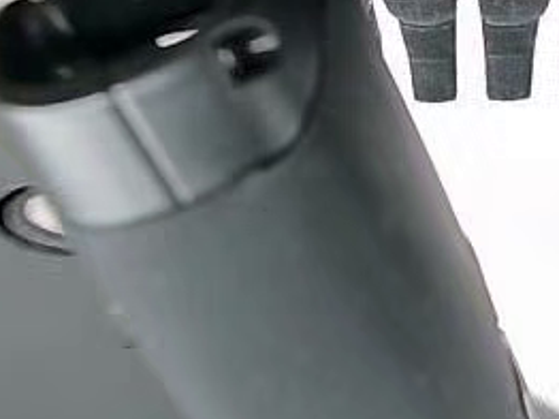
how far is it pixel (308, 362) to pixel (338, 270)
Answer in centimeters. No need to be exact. 1
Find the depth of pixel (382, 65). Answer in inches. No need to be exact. 3
